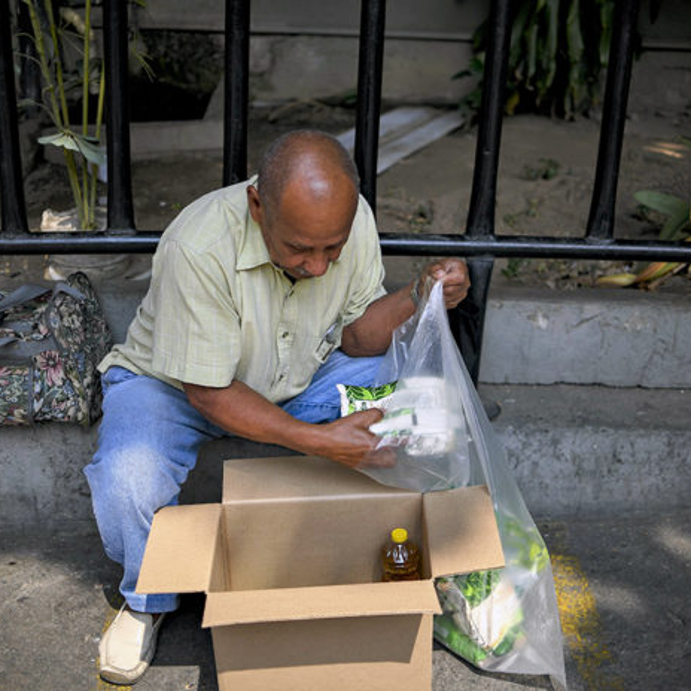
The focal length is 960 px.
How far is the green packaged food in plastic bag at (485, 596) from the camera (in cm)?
228.1
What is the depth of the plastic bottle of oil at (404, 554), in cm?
225.5
